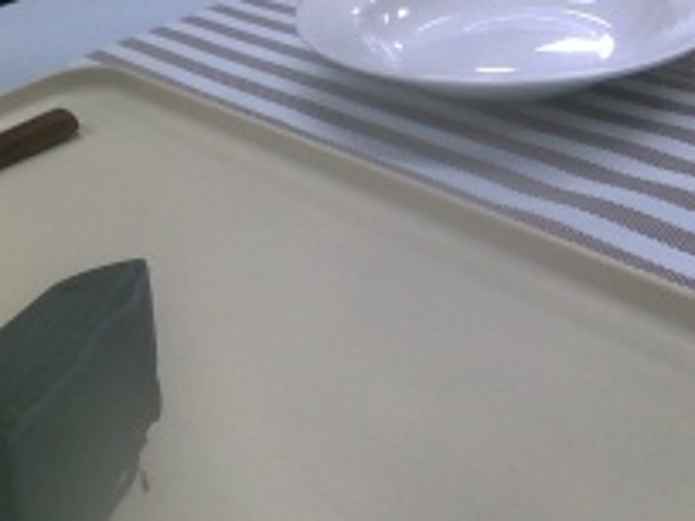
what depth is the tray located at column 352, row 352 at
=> 22.0 centimetres
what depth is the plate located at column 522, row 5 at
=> 41.0 centimetres
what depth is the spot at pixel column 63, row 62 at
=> 44.9 centimetres
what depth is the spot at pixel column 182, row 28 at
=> 47.2 centimetres
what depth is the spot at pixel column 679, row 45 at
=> 29.2 centimetres
